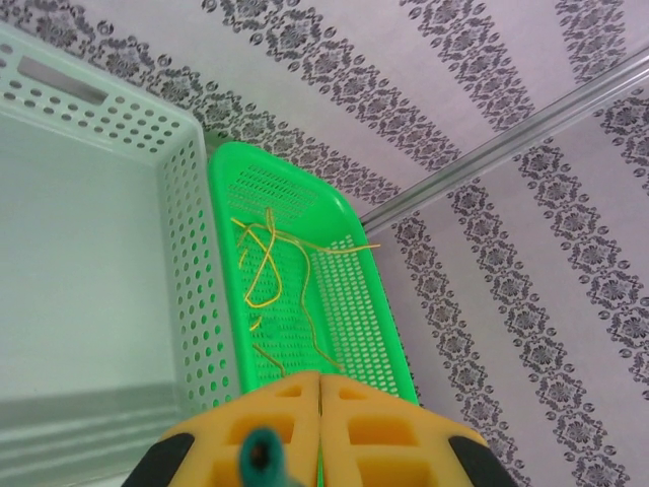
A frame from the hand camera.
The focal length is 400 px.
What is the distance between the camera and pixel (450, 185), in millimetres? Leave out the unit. 774
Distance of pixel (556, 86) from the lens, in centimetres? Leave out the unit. 62.6
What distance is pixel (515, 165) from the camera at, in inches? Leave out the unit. 28.2
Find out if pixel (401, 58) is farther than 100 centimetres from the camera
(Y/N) N.
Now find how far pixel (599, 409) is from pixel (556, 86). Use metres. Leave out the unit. 0.500
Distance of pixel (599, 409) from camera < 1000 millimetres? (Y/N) Y.
